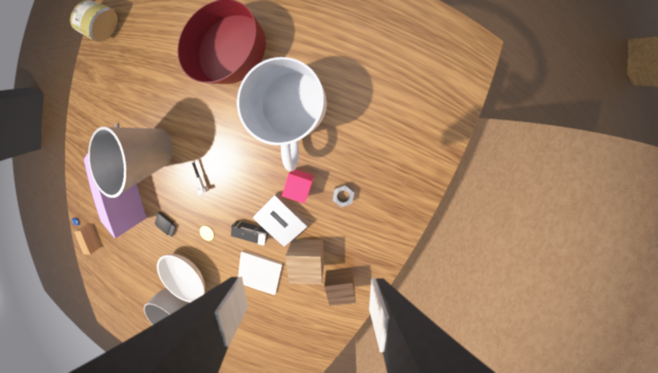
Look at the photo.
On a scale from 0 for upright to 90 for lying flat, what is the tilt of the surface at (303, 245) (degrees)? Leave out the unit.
0

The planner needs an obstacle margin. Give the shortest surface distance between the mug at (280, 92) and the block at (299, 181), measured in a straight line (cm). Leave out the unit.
1.1

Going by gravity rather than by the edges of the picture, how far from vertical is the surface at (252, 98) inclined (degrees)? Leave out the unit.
1

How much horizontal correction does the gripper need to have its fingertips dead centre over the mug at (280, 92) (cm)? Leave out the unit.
9.9

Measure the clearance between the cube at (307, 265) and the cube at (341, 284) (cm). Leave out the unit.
1.0

